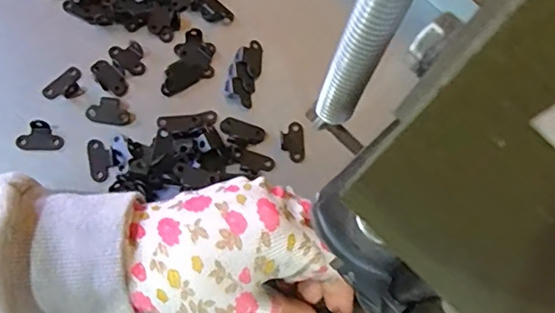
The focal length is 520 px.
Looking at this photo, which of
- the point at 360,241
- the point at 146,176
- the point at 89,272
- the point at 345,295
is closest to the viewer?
the point at 360,241

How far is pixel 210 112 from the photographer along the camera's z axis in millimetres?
359

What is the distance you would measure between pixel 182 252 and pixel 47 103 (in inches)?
6.80

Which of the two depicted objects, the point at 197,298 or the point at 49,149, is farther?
the point at 49,149

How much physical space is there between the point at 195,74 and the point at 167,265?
0.168 m

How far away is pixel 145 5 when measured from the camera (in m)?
0.382

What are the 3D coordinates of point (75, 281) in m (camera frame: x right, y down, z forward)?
(-0.094, 0.058, 0.232)

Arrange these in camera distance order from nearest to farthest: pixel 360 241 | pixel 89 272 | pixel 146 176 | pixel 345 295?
pixel 360 241 → pixel 89 272 → pixel 345 295 → pixel 146 176

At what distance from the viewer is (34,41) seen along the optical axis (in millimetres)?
358

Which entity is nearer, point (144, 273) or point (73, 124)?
point (144, 273)

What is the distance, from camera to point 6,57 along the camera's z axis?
0.350 meters

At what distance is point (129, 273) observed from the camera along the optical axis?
23.5 centimetres

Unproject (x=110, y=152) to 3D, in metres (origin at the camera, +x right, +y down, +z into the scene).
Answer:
(-0.110, -0.002, 0.336)

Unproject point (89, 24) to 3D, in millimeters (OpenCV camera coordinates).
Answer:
(-134, -93, 369)

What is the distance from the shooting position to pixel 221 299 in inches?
9.52

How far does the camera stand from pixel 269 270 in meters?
0.245

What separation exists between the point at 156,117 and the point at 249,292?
15.3 centimetres

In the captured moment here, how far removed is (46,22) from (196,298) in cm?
24.2

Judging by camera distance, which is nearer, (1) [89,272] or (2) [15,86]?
(1) [89,272]

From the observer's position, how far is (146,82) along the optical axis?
363 mm

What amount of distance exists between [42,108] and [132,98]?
5.9cm

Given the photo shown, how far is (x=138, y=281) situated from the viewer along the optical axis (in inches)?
9.27
